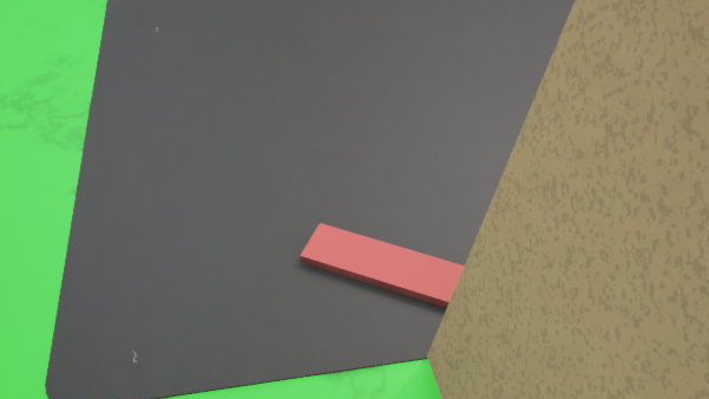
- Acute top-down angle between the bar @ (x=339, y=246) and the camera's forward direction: 66 deg
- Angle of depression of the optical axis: 45 deg
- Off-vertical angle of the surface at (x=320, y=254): 89 deg
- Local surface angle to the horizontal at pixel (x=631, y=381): 78 deg
